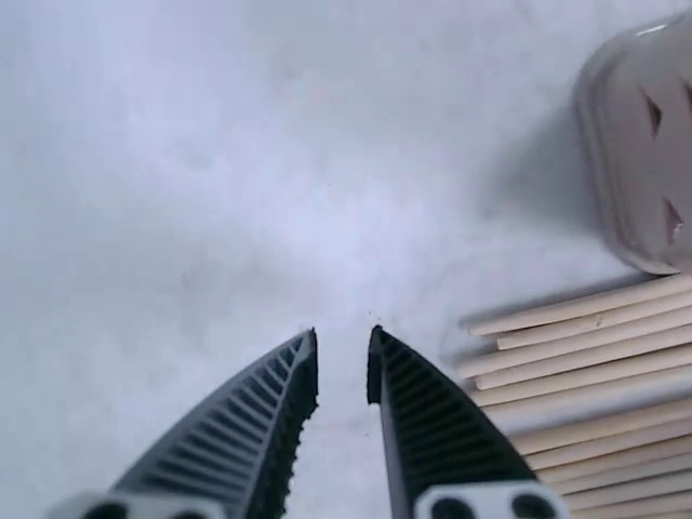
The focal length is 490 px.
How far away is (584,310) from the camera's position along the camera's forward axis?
0.15 m

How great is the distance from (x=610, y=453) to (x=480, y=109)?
0.399 ft

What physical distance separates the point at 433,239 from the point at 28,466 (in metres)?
0.17

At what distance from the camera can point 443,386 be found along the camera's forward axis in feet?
0.36

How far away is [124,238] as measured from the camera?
16.0cm

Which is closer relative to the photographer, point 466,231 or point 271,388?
point 271,388

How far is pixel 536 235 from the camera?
15.1 centimetres

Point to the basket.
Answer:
(650,140)

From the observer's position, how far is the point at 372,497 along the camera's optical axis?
176 millimetres

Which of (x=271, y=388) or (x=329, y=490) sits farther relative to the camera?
(x=329, y=490)

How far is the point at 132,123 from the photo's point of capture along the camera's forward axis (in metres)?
0.15

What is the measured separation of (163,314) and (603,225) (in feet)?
0.47

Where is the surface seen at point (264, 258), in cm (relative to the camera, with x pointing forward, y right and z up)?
(15.8, -2.3, -0.2)

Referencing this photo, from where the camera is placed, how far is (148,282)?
0.535 ft

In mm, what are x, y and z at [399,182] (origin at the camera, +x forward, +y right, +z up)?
(150, 19, 22)

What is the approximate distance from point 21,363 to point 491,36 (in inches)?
7.36

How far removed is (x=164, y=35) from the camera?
0.15 meters
